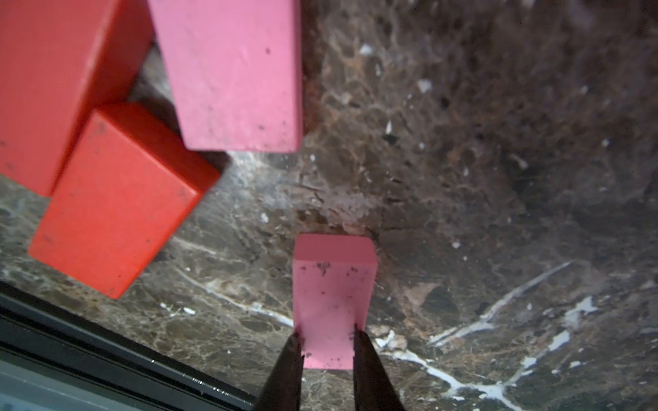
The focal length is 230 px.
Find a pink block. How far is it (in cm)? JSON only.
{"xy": [334, 261], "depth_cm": 7.9}
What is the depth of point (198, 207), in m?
0.08
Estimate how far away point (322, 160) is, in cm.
7.6
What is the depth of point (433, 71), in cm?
6.4
